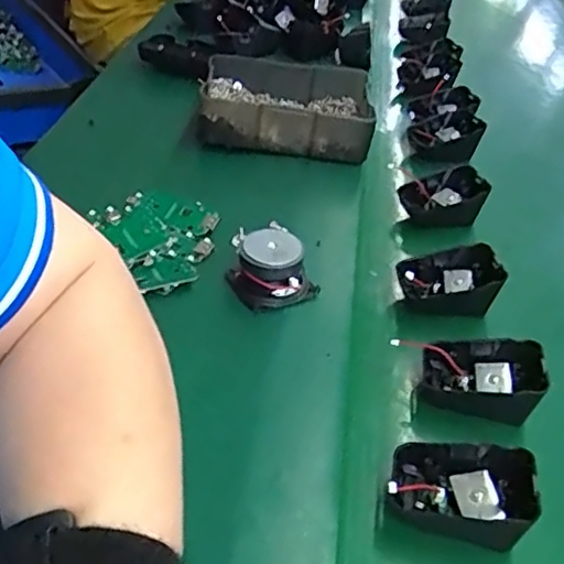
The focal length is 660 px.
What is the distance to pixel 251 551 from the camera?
1.026ft

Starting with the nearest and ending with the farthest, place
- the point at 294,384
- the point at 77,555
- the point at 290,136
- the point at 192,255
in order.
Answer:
1. the point at 77,555
2. the point at 294,384
3. the point at 192,255
4. the point at 290,136

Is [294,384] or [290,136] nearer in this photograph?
[294,384]

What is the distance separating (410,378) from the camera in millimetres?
419

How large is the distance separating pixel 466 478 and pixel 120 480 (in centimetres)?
19.6

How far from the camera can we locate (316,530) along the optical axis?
12.88 inches

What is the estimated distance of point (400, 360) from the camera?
1.411ft

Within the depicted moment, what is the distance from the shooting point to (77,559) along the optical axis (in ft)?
0.698

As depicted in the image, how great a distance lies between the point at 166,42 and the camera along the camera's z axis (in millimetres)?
758

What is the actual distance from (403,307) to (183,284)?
0.155 meters

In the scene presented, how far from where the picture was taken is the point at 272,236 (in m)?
0.454

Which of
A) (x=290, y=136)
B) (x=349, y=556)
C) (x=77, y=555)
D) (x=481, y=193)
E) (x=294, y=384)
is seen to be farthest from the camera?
(x=290, y=136)

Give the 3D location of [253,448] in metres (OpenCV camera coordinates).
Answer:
(-0.015, 0.091, 0.364)

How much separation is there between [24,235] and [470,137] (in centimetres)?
48.0

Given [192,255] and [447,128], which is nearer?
[192,255]

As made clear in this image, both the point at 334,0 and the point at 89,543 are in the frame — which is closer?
the point at 89,543

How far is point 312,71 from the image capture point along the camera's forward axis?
2.199ft

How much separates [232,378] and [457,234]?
0.259m

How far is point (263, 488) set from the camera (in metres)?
0.342

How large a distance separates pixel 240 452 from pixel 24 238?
17.1cm

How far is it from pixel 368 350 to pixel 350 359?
1.5 centimetres

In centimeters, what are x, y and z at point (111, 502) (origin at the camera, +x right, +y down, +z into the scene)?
(-5.8, 7.5, 22.5)

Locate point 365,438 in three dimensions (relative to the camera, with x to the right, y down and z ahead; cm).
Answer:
(4.7, 8.9, 37.9)
